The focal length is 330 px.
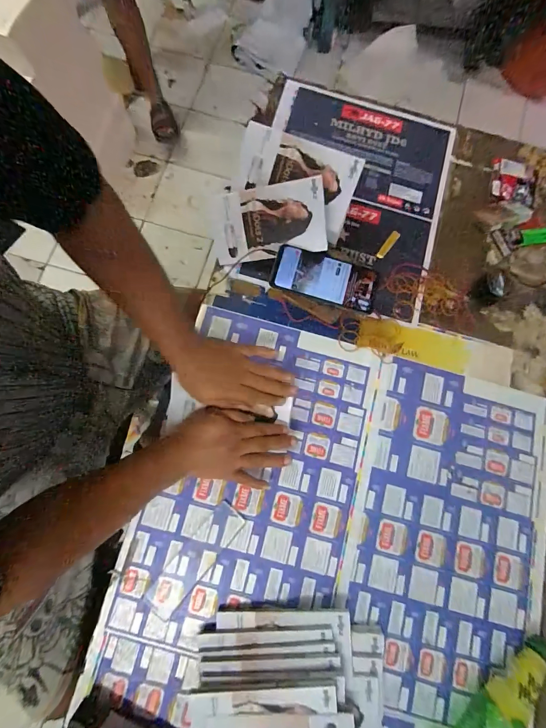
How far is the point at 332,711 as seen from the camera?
0.384m

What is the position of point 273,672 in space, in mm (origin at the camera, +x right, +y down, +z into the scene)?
(0, 386, 397)

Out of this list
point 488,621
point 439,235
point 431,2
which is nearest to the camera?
point 488,621

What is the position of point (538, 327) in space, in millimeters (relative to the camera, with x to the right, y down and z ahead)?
(452, -60, 572)

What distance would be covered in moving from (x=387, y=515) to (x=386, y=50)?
6.923 feet

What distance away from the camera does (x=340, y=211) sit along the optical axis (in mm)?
498

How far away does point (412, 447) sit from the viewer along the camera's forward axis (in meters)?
0.508

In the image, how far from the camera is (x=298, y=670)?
15.62 inches

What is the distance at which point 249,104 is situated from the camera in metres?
1.548

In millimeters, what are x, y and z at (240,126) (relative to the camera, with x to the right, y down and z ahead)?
(-155, -1098, 1544)

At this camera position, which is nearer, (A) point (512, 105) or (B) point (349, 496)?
(B) point (349, 496)

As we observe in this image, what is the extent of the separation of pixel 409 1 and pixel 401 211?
169.7 cm

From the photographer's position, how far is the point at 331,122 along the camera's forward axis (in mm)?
632

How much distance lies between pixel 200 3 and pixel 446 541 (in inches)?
97.42

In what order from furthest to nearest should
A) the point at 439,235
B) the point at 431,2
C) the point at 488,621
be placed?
the point at 431,2
the point at 439,235
the point at 488,621

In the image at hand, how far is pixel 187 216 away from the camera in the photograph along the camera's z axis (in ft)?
4.717

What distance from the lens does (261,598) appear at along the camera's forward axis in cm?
44.3

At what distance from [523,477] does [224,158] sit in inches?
63.77

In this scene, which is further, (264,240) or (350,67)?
(350,67)

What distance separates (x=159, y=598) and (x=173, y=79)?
2.043 metres

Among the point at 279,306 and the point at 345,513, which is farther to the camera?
the point at 279,306

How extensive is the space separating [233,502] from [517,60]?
225.2 centimetres

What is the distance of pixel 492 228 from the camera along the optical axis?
0.585 metres
